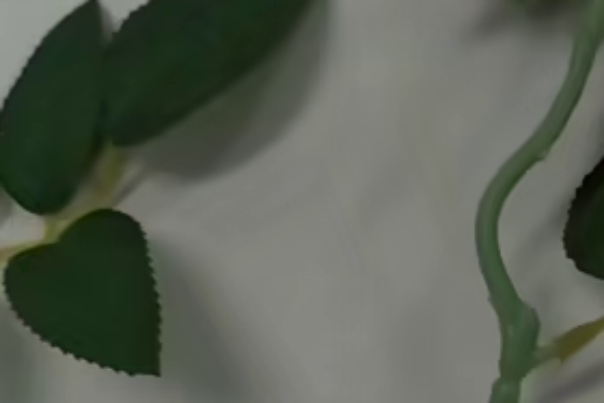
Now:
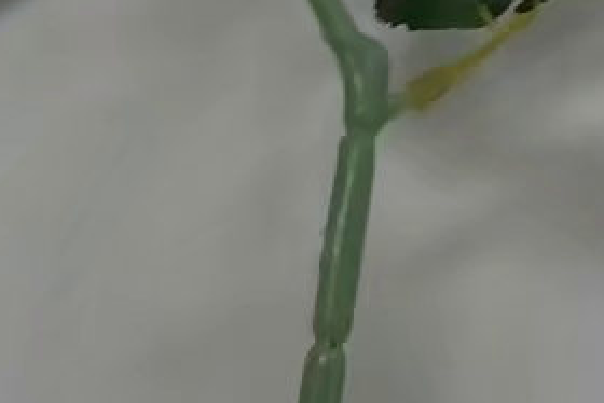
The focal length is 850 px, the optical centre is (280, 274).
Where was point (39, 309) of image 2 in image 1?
[377, 361]
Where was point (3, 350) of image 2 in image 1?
[356, 399]
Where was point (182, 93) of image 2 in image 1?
[450, 158]
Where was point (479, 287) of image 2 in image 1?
out of view
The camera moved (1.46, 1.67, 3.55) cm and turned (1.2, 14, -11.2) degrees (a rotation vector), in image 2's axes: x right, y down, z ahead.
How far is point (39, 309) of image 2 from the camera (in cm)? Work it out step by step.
In image 1: (377, 361)
Lens distortion: small
With the camera's turn undone = (377, 361) rotated by (-1.2, -14, 11.2) degrees = (149, 376)
Parallax in x = 149 - 39 = 110 px
Pixels from centre = 149 - 280 = -131 px
Depth = (focal length * move right - pixels from centre * move ahead) / parallax = (850 * 1.46 - (-131) * 3.55) / 110 = (1241 - (-465.05)) / 110 = 1706.05 / 110 = 15.5 cm
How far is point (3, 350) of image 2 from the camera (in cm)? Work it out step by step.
In image 1: (356, 399)
Lens distortion: small
With the camera's turn undone = (356, 399) rotated by (-1.2, -14, 11.2) degrees = (120, 411)
Parallax in x = 120 - 3 = 117 px
Pixels from centre = 120 - 280 = -160 px
Depth = (focal length * move right - pixels from centre * move ahead) / parallax = (850 * 1.46 - (-160) * 3.55) / 117 = (1241 - (-568)) / 117 = 1809 / 117 = 15.5 cm
